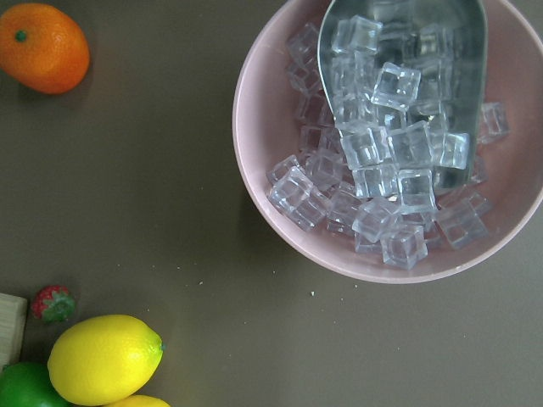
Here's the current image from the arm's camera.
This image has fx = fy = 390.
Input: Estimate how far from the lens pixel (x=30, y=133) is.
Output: 37 cm.
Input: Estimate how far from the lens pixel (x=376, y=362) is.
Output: 33 cm.
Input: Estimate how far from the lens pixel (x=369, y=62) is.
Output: 25 cm.
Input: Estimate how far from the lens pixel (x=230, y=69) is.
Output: 35 cm.
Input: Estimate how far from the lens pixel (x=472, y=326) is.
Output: 33 cm.
